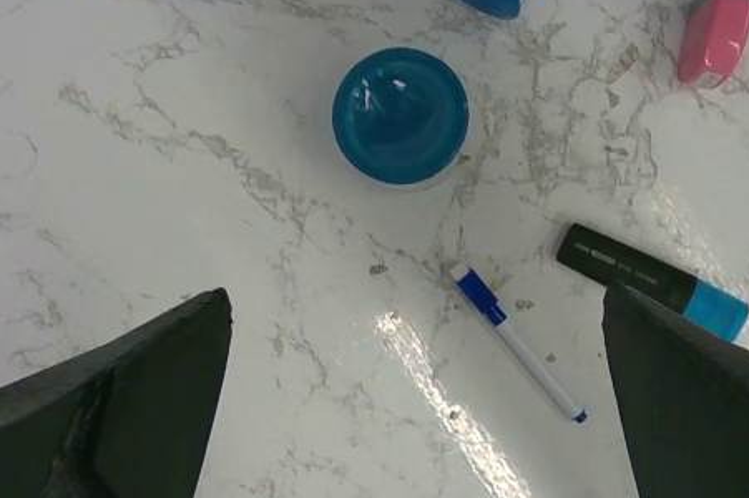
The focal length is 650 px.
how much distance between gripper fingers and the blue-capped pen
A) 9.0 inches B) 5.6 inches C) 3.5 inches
A) 9.0 inches
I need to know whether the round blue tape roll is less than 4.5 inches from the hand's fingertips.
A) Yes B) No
B) No
